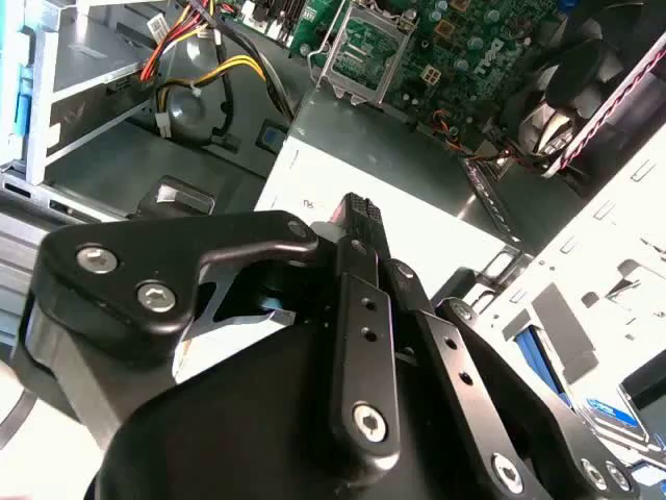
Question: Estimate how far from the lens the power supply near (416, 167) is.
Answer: It's roughly 252 mm from the lens.

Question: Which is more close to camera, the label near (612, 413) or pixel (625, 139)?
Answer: I'd say pixel (625, 139).

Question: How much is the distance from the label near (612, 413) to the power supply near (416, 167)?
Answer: ~289 mm

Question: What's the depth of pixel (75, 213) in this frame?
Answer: Looks like 214 mm.

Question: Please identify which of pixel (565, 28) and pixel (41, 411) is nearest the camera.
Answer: It looks like pixel (565, 28) is nearer.

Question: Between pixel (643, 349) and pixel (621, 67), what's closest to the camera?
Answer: The closer one is pixel (621, 67).

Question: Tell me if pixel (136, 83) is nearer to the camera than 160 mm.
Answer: No

